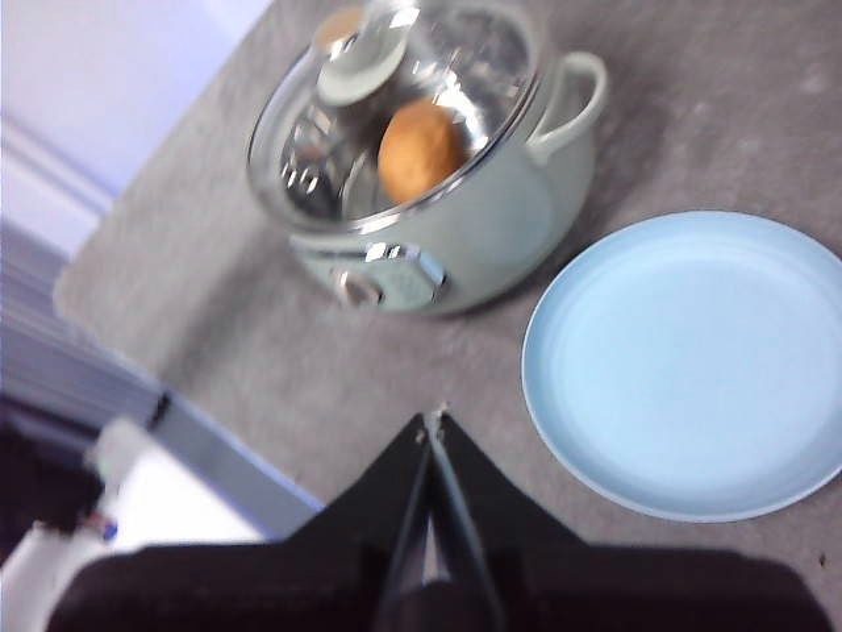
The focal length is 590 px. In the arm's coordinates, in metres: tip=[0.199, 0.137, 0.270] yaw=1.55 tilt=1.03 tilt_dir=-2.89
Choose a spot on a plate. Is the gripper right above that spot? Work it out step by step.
Plate: pixel (691, 361)
Where the gripper would land: (613, 605)
Gap right in the image ≈ 0.070 m
Gap up in the image ≈ 0.132 m
Image right, in the arm's axes = (cos(yaw), sin(yaw)) = (cos(1.55), sin(1.55)) = (0.021, 1.000)
Image up, in the arm's axes = (-sin(yaw), cos(yaw)) = (-1.000, 0.021)
Move = gap right * image right + gap up * image up = 0.070 * (0.021, 1.000) + 0.132 * (-1.000, 0.021) = (-0.131, 0.073) m
New position = tip + move = (0.199, 0.137) + (-0.131, 0.073) = (0.068, 0.210) m
Distance to move = sqrt((-0.131)^2 + 0.073^2) = 0.150 m
Lined up (within 0.02 m)? 0.150 >= 0.02, so no
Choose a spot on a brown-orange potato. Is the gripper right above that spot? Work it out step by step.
Brown-orange potato: pixel (419, 148)
Where the gripper would land: (613, 605)
Gap right in the image ≈ -0.076 m
Gap up in the image ≈ 0.293 m
Image right, in the arm's axes = (cos(yaw), sin(yaw)) = (cos(1.55), sin(1.55)) = (0.021, 1.000)
Image up, in the arm's axes = (-sin(yaw), cos(yaw)) = (-1.000, 0.021)
Move = gap right * image right + gap up * image up = -0.076 * (0.021, 1.000) + 0.293 * (-1.000, 0.021) = (-0.295, -0.070) m
New position = tip + move = (0.199, 0.137) + (-0.295, -0.070) = (-0.096, 0.067) m
Distance to move = sqrt((-0.295)^2 + (-0.070)^2) = 0.303 m
Lined up (within 0.02 m)? 0.303 >= 0.02, so no
